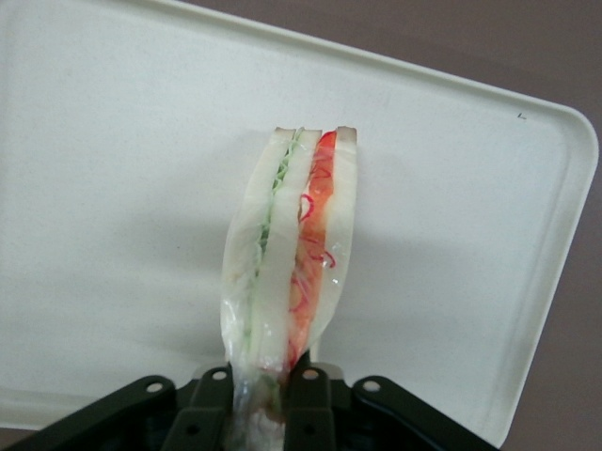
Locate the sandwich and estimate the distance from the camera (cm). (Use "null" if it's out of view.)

column 289, row 262, 13.2 centimetres

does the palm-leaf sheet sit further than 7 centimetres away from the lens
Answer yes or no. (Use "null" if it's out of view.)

null

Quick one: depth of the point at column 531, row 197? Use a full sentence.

The point at column 531, row 197 appears at a camera distance of 24.5 centimetres.

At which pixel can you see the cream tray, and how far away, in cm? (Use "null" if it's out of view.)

column 113, row 160, 21.2 centimetres

